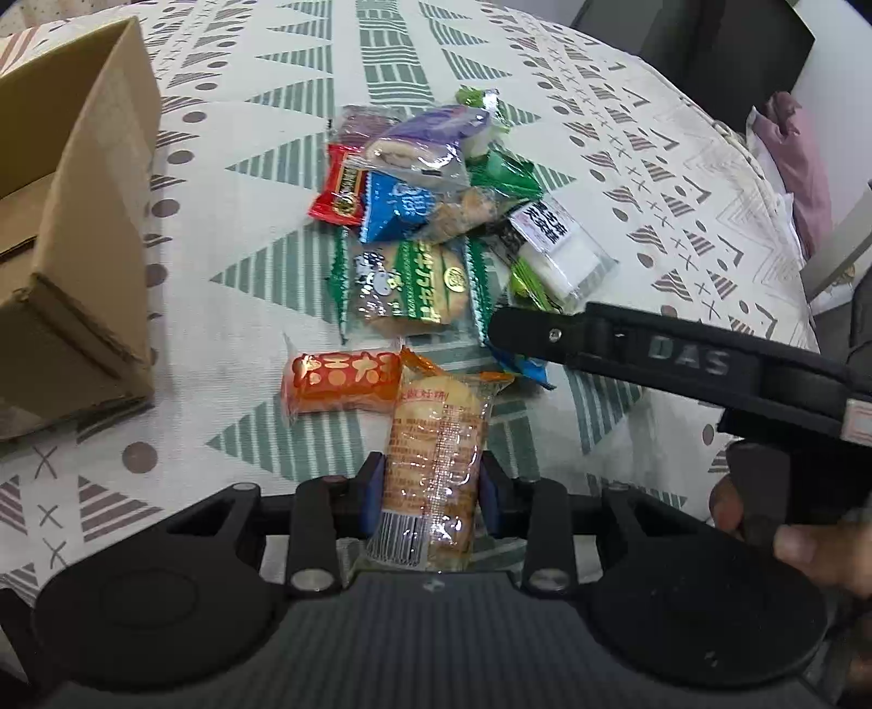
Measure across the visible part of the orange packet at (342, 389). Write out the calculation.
Actual span ≈ 2.5 cm
Edges: (342, 352), (343, 410)
Apparent span = √((343 - 342)² + (410 - 352)²) = 58 px
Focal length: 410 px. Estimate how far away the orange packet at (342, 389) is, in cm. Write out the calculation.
Distance from the camera = focal length × actual span / apparent span = 410 × 2.5 / 58 = 17.7 cm
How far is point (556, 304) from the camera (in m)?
0.22
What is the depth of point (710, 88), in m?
0.47
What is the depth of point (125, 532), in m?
0.13
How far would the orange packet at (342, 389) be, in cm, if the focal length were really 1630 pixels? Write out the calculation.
Distance from the camera = focal length × actual span / apparent span = 1630 × 2.5 / 58 = 70.3 cm
